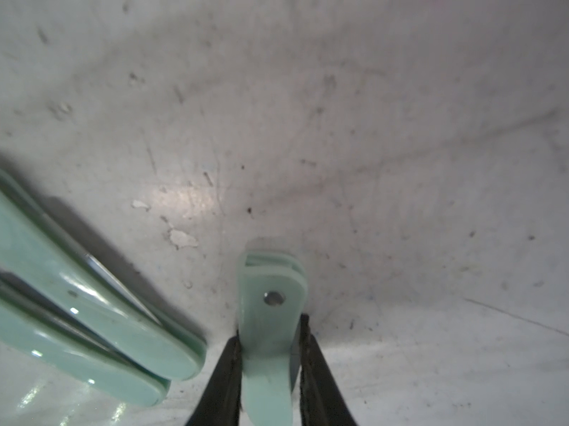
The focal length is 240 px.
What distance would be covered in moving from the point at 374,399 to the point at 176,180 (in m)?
0.127

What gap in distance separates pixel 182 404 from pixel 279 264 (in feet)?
0.349

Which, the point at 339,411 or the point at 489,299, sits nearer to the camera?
the point at 339,411

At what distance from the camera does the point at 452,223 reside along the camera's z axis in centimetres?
6.9

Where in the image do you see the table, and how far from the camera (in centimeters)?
[420, 147], 5.9 centimeters

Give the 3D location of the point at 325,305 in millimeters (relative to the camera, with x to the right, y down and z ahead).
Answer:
(14, 30, 85)

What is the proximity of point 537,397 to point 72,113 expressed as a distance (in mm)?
198

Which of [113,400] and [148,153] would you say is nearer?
[148,153]

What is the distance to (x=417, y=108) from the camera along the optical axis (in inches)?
2.16

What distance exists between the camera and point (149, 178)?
0.063m

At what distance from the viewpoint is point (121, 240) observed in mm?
73

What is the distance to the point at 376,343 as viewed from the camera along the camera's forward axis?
95 millimetres

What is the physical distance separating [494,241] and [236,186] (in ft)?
0.248

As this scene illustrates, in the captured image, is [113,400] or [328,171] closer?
[328,171]

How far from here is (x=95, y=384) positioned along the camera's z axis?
0.099 metres

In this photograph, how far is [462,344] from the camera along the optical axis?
9.5cm

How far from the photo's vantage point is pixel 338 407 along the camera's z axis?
2.48 inches

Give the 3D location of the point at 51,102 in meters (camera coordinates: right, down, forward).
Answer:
(-0.055, -0.024, 0.053)
